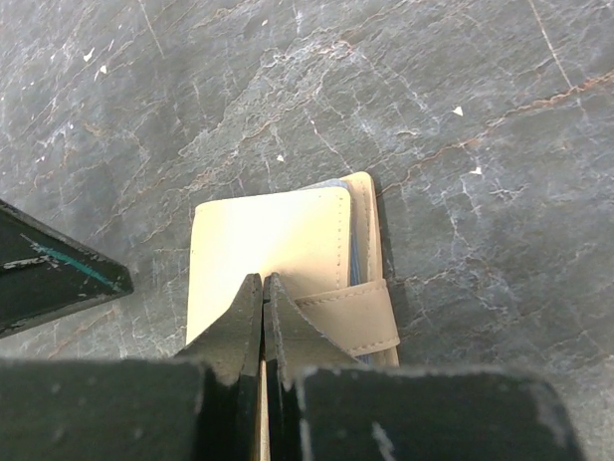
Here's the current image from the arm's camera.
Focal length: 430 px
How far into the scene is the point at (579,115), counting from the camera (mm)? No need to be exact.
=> 137 mm
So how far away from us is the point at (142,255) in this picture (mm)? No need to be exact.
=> 198 mm
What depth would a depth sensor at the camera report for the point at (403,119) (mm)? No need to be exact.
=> 160 mm
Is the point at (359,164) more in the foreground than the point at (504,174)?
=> nope
